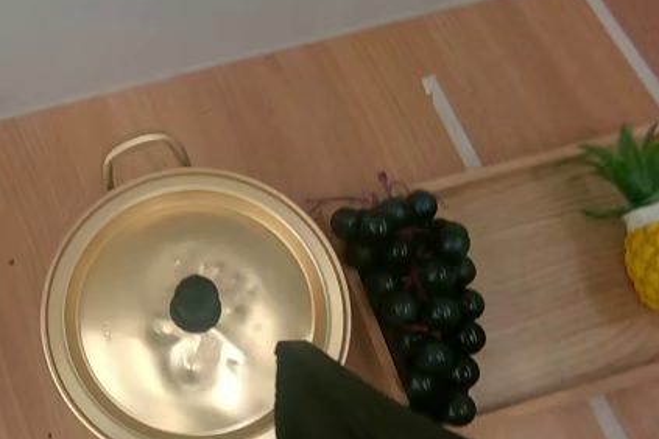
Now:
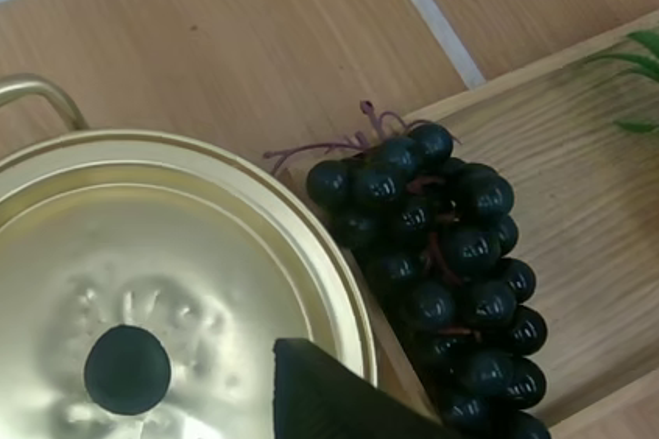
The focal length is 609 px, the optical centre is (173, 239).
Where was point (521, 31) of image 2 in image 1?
[517, 136]
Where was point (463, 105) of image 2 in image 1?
[459, 182]
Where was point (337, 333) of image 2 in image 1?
[329, 311]
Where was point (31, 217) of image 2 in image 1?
[151, 214]
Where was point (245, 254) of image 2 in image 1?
[277, 254]
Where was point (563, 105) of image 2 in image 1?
[540, 192]
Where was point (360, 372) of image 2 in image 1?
[341, 336]
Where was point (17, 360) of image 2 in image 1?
[132, 293]
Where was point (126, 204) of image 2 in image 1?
[208, 215]
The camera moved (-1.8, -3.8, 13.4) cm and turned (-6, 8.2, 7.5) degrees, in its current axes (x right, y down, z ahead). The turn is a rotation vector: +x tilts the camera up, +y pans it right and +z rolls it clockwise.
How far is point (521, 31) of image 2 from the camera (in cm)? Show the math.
Match in image 1: (517, 136)
Lens distortion: small
With the camera's turn undone = (517, 136) rotated by (6, -8.2, -7.5) degrees = (398, 41)
Shift in x = 398 - 521 = -123 px
Pixels from centre = 398 - 173 = 225 px
Depth = (focal length * move right - pixels from centre * move ahead) / shift = (609 * (-1.8) - 225 * 13.4) / (-123) = (-1096.2 - 3015) / (-123) = -4111.2 / (-123) = 33.4 cm
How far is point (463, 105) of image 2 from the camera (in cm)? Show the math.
Match in image 1: (459, 182)
Lens distortion: small
With the camera's turn undone = (459, 182) rotated by (6, -8.2, -7.5) degrees = (349, 91)
Shift in x = 349 - 463 = -114 px
Pixels from centre = 349 - 173 = 176 px
Depth = (focal length * move right - pixels from centre * move ahead) / shift = (609 * (-1.8) - 176 * 13.4) / (-114) = (-1096.2 - 2358.4) / (-114) = -3454.6 / (-114) = 30.3 cm
